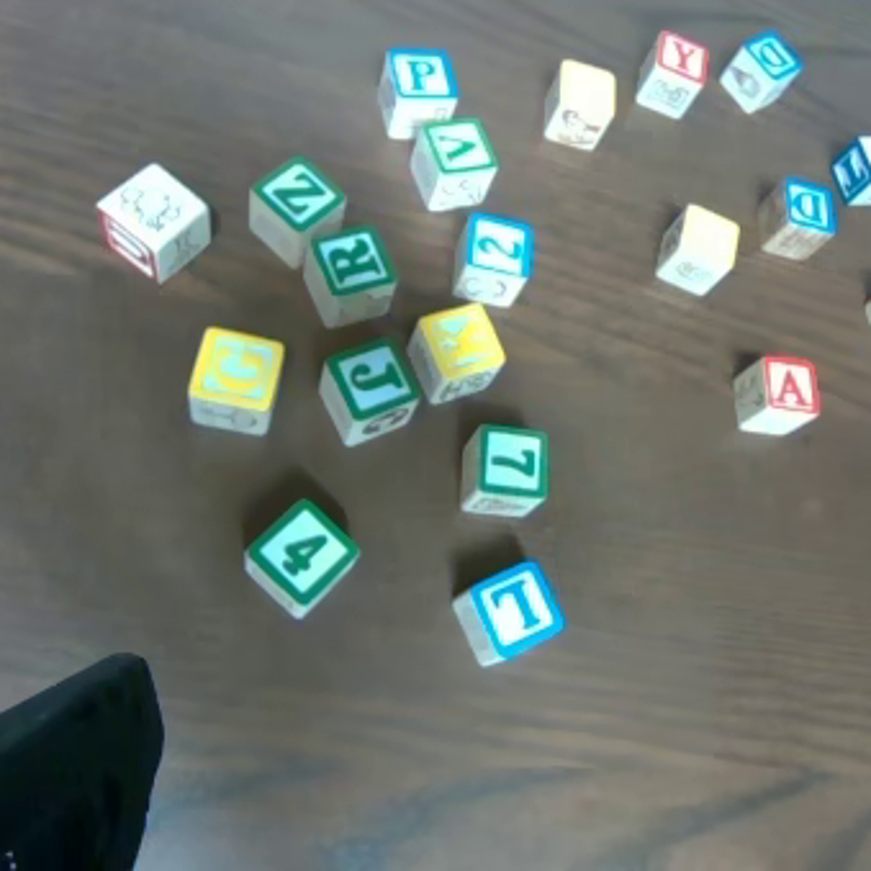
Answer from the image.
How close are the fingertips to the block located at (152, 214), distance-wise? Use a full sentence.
Measured at the fingertips, my distance to the block located at (152, 214) is 30.9 centimeters.
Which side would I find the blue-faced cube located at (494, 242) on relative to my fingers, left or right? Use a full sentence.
Horizontally, the blue-faced cube located at (494, 242) is offset from the gripper to the left.
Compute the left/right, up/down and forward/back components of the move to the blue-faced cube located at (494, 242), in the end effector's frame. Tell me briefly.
It's 2.8 centimeters left, 2.7 centimeters down and 30.6 centimeters forward.
